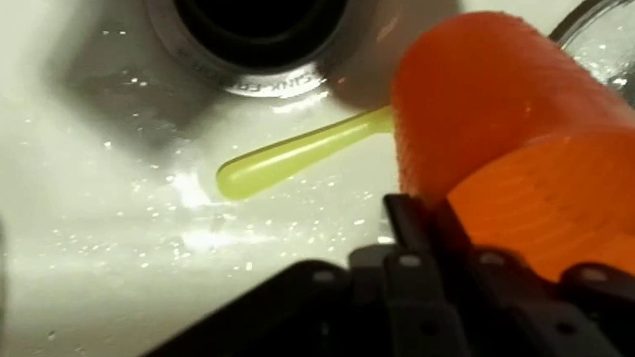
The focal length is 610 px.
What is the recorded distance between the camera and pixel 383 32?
312 mm

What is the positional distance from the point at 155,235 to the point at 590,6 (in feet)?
0.85

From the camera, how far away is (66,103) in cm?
29.7

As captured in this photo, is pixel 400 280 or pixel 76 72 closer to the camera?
pixel 400 280

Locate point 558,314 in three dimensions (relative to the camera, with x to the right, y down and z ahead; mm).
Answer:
(40, 22, 102)

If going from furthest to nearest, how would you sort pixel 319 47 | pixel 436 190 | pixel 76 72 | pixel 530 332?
pixel 319 47 > pixel 76 72 > pixel 436 190 > pixel 530 332

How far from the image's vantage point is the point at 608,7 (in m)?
0.31

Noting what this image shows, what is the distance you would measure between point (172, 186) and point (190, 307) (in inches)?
2.78

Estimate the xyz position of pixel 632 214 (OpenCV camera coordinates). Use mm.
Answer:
(89, 10, 175)

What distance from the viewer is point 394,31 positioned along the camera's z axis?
31.2cm

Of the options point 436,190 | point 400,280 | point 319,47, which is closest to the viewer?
point 400,280

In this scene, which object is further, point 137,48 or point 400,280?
point 137,48

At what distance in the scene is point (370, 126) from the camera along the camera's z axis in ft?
1.09

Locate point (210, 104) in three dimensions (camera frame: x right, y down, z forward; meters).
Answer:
(-0.056, -0.038, 0.313)

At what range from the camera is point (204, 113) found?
1.031 ft

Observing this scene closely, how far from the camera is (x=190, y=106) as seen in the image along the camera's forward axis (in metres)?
0.31

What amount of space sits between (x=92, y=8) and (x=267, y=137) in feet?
0.35

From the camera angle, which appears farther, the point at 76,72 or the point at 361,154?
the point at 361,154

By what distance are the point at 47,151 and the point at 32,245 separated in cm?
5.6

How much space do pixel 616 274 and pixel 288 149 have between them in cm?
22.4

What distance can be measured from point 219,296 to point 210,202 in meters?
0.06

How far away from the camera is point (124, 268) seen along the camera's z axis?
1.116 feet

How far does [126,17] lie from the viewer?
285 mm
